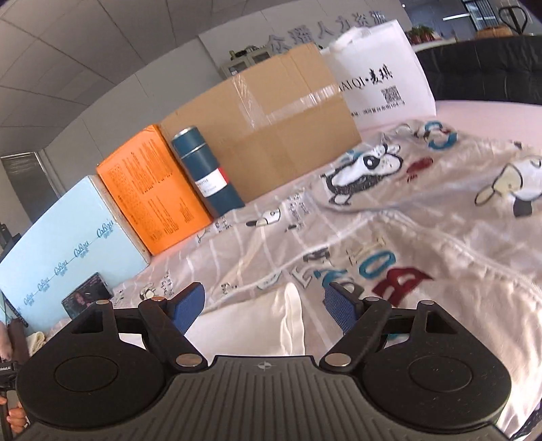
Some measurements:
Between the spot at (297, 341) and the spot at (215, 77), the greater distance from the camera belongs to the spot at (215, 77).
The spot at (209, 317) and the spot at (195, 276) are 0.12 m apart.
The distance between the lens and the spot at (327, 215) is 0.35 m.
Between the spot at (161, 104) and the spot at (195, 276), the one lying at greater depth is the spot at (161, 104).
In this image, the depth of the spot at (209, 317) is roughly 0.27 m.
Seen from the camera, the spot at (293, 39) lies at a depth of 3.47 m.
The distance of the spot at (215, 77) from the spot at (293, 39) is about 1.52 m.
